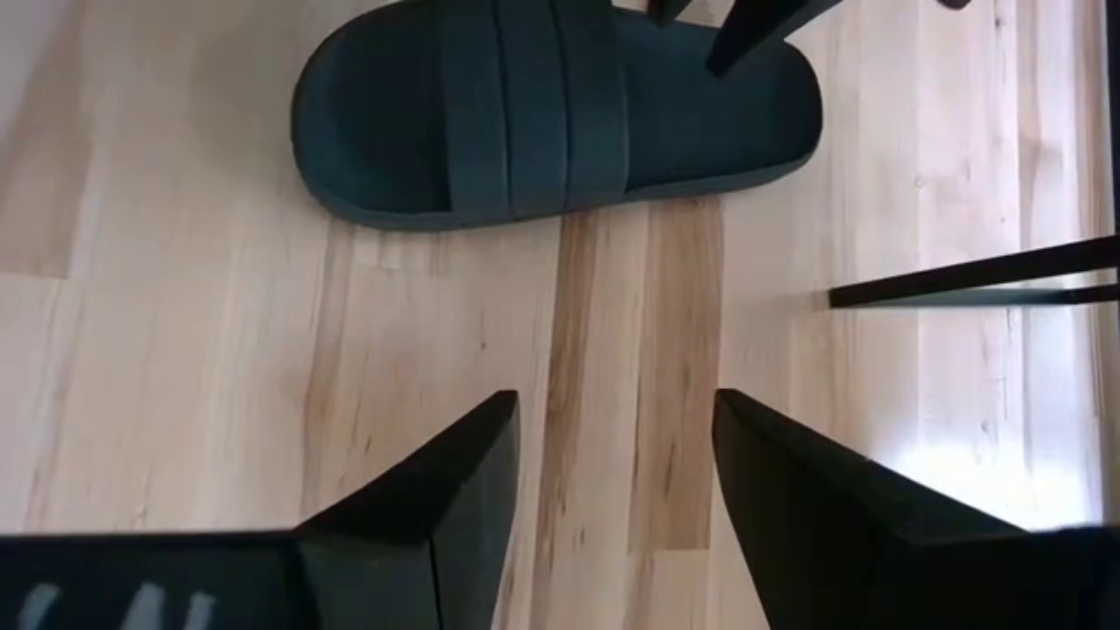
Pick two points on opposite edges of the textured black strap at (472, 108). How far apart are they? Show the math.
Physical size ≈ 2.1 cm
Endpoints: (445, 111), (502, 106)
Size in pixels = sqrt((502 - 445)^2 + (111 - 106)^2) = 57 px
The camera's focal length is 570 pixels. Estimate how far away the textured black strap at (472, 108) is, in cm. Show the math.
Depth = focal length * physical size / size in pixels = 570 * 2.1 / 57 = 21.0 cm
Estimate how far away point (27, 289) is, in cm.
20.0
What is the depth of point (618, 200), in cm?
23.6
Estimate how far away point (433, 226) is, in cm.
23.7
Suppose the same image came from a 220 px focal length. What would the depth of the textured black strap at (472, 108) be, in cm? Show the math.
Depth = focal length * physical size / size in pixels = 220 * 2.1 / 57 = 8.1 cm
